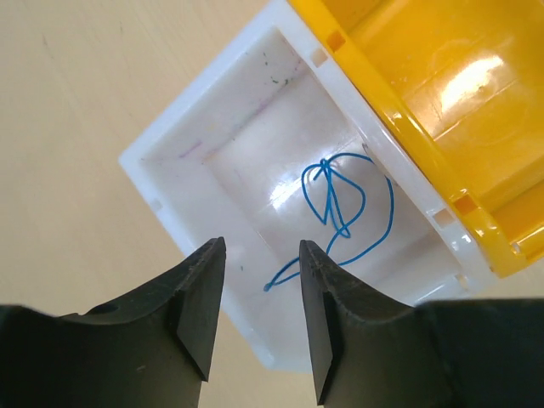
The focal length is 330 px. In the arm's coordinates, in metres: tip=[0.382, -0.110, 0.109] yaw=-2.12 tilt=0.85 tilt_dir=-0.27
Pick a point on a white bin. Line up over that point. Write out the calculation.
White bin: pixel (218, 165)
Spot straight below the gripper: (305, 221)
Offset right in the picture ≈ -0.067 m
Offset up in the picture ≈ 0.040 m
Picture right, in the arm's axes = (cos(yaw), sin(yaw)) = (cos(-2.12), sin(-2.12)) = (-0.522, -0.853)
Picture up, in the arm's axes = (-sin(yaw), cos(yaw)) = (0.853, -0.522)
Move = offset right × picture right + offset up × picture up = -0.067 × (-0.522, -0.853) + 0.040 × (0.853, -0.522) = (0.069, 0.036) m
Goal = tip + move = (0.382, -0.110) + (0.069, 0.036) = (0.451, -0.074) m
Length of the move = √(0.069² + 0.036²) = 0.078 m
Lined up before moving (within 0.02 m)? 0.078 ≥ 0.02, so no
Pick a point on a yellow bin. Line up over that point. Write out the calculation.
Yellow bin: pixel (448, 71)
Spot straight below the gripper: (305, 221)
Offset right in the picture ≈ 0.089 m
Offset up in the picture ≈ 0.093 m
Picture right, in the arm's axes = (cos(yaw), sin(yaw)) = (cos(-2.12), sin(-2.12)) = (-0.522, -0.853)
Picture up, in the arm's axes = (-sin(yaw), cos(yaw)) = (0.853, -0.522)
Move = offset right × picture right + offset up × picture up = 0.089 × (-0.522, -0.853) + 0.093 × (0.853, -0.522) = (0.033, -0.124) m
Goal = tip + move = (0.382, -0.110) + (0.033, -0.124) = (0.415, -0.234) m
Length of the move = √(0.033² + (-0.124)²) = 0.128 m
Lined up before moving (within 0.02 m)? 0.128 ≥ 0.02, so no
